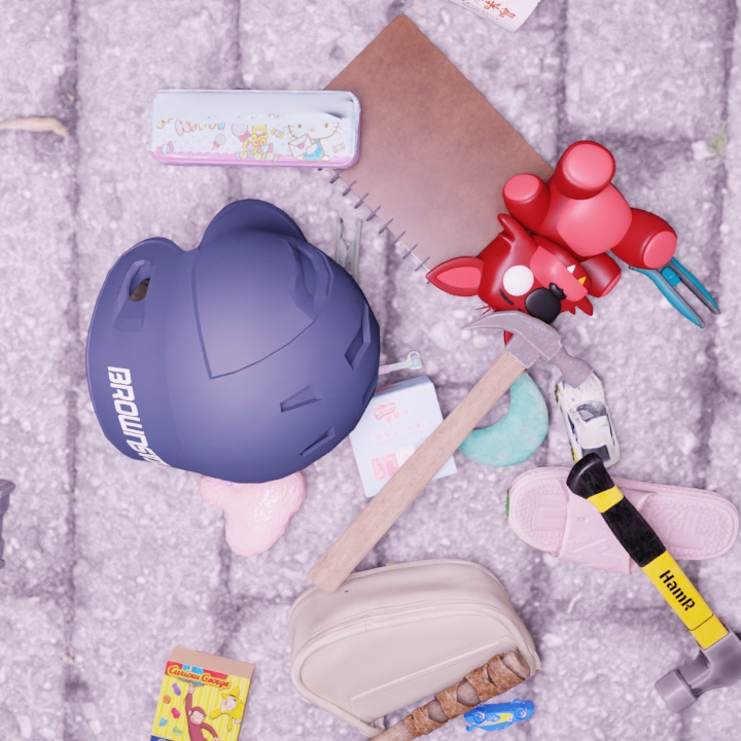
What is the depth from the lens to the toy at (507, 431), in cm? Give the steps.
Edge pixels: (535, 381), (468, 458)
Physical size across the view ≈ 10.4 cm
Size in the image = √((535 − 468)² + (458 − 381)²) = 102 px
Focal length ≈ 940 px
Depth = focal length × physical size / size in the image = 940 × 10.4 / 102 = 95.8 cm
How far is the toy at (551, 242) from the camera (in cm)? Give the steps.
Edge pixels: (439, 289), (608, 150)
Physical size across the view ≈ 21.1 cm
Size in the image = √((608 − 439)² + (289 − 150)²) = 219 px
Depth = focal length × physical size / size in the image = 940 × 21.1 / 219 = 90.6 cm
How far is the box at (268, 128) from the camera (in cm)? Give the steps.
Edge pixels: (151, 127), (359, 129)
Physical size across the view ≈ 20.5 cm
Size in the image = √((359 − 151)² + (129 − 127)²) = 208 px
Depth = focal length × physical size / size in the image = 940 × 20.5 / 208 = 92.6 cm
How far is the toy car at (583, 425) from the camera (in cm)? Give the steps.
Edge pixels: (587, 377), (611, 466)
Physical size across the view ≈ 9.4 cm
Size in the image = √((611 − 587)² + (466 − 377)²) = 92 px
Depth = focal length × physical size / size in the image = 940 × 9.4 / 92 = 96.0 cm
